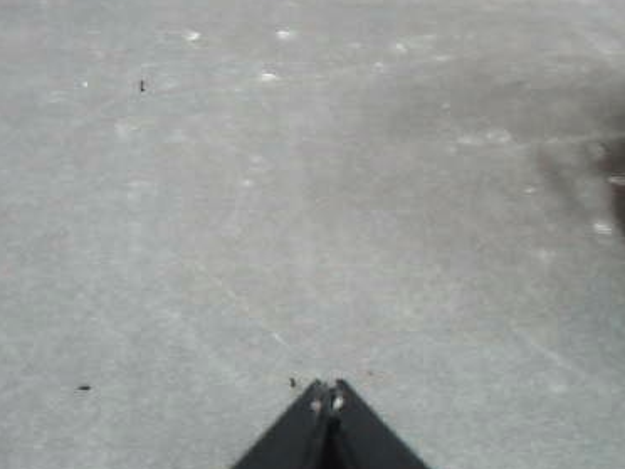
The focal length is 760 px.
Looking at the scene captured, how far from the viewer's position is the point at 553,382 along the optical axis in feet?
0.900

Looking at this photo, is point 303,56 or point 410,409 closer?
point 410,409

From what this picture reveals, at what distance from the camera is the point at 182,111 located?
43.9 cm

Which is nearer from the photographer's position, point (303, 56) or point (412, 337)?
point (412, 337)

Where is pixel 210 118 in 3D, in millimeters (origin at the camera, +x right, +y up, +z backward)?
(-57, 66, -434)

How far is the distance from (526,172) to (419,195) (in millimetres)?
63

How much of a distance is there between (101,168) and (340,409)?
29.5 cm

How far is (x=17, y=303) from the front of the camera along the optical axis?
0.302 metres

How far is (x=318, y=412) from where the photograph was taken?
0.377ft

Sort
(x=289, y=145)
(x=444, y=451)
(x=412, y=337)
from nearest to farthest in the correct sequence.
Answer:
(x=444, y=451) < (x=412, y=337) < (x=289, y=145)

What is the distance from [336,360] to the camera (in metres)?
0.281

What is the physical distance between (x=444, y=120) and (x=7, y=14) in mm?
327

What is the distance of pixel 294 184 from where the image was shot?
0.379 meters

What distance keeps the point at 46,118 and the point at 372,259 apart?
21.1 centimetres

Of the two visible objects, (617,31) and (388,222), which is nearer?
(388,222)

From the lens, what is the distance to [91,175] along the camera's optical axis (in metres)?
0.380

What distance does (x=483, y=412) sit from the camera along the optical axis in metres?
0.262

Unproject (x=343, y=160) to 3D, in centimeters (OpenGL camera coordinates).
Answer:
(1.6, 3.9, -39.9)

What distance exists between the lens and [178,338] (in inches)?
11.33

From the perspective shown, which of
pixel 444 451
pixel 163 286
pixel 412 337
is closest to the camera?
pixel 444 451

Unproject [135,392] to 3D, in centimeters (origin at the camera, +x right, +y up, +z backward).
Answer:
(-6.1, -5.5, -26.5)

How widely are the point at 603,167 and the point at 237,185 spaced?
0.192m

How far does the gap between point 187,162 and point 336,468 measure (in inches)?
11.86
